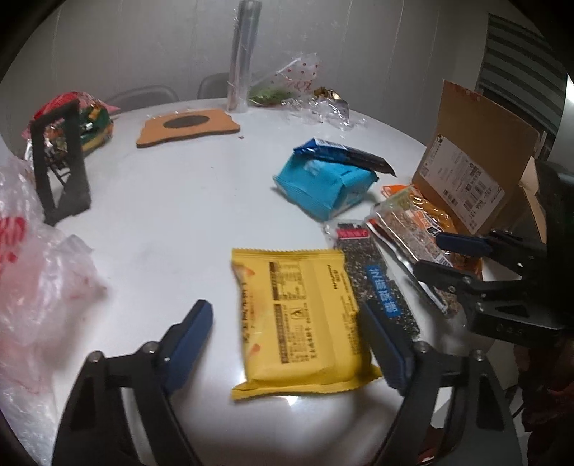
point (144, 204) depth estimate (cm) ... 18.5
nearer of point (407, 172) and point (382, 123) ... point (407, 172)
distance from camera to point (243, 104) (cm) ... 44.4
depth of point (286, 90) (cm) ... 46.8
farther from lens, point (317, 297) or point (281, 334) ... point (317, 297)
